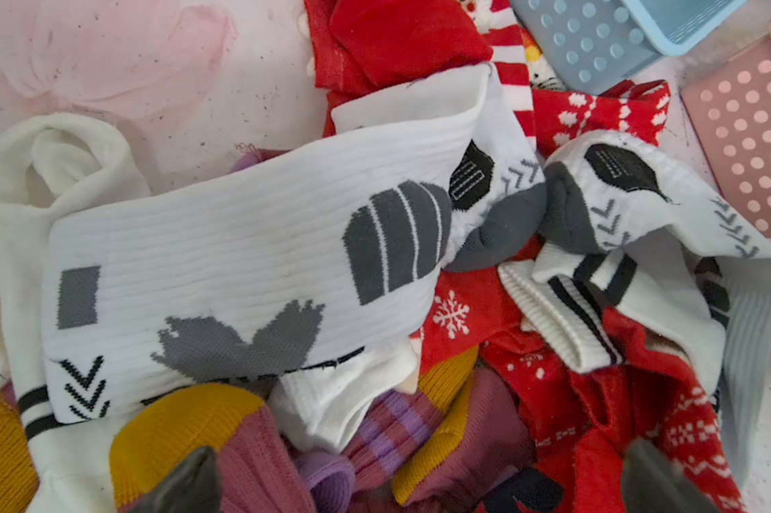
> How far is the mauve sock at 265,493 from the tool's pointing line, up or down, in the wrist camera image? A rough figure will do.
6 cm down
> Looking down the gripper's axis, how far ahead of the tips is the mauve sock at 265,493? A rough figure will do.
4 cm
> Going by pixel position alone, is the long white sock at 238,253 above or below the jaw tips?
above
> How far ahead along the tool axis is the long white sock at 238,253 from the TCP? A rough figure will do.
10 cm
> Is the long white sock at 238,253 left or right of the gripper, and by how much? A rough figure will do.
7 cm left
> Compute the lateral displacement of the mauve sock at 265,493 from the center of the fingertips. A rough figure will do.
5 cm left
